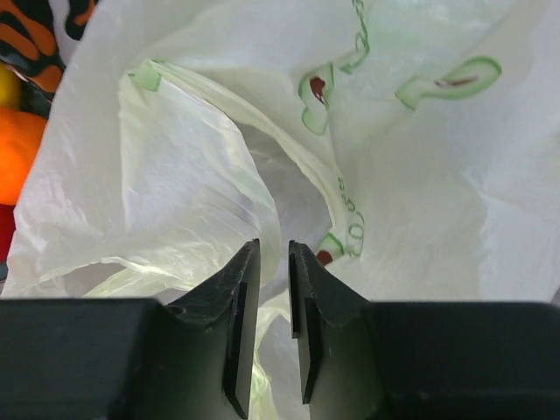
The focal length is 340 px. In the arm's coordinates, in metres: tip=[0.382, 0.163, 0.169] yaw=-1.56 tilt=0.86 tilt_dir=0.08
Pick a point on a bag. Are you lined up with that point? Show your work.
Bag: pixel (436, 184)
Where the gripper would land if it went straight down: (278, 246)
Gap right in the image ≈ 0.084 m
Gap up in the image ≈ 0.032 m
Image right, in the arm's axes = (cos(yaw), sin(yaw)) = (cos(-1.56), sin(-1.56)) = (0.011, -1.000)
Image up, in the arm's axes = (-sin(yaw), cos(yaw)) = (1.000, 0.011)
Move = gap right · image right + gap up · image up = 0.084 · (0.011, -1.000) + 0.032 · (1.000, 0.011) = (0.033, -0.084) m
Goal = tip + move = (0.382, 0.163) + (0.033, -0.084) = (0.415, 0.079) m
Distance to move = √(0.033² + (-0.084)²) = 0.090 m
Lined up (within 0.02 m)? 0.090 ≥ 0.02, so no
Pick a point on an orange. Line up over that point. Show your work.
Orange: pixel (22, 129)
Where the gripper would land if it went straight down: (278, 246)
Gap right in the image ≈ -0.188 m
Gap up in the image ≈ 0.073 m
Image right, in the arm's axes = (cos(yaw), sin(yaw)) = (cos(-1.56), sin(-1.56)) = (0.011, -1.000)
Image up, in the arm's axes = (-sin(yaw), cos(yaw)) = (1.000, 0.011)
Move = gap right · image right + gap up · image up = -0.188 · (0.011, -1.000) + 0.073 · (1.000, 0.011) = (0.071, 0.189) m
Goal = tip + move = (0.382, 0.163) + (0.071, 0.189) = (0.453, 0.352) m
Distance to move = √(0.071² + 0.189²) = 0.202 m
Already lined up (within 0.02 m)? 0.202 ≥ 0.02, so no
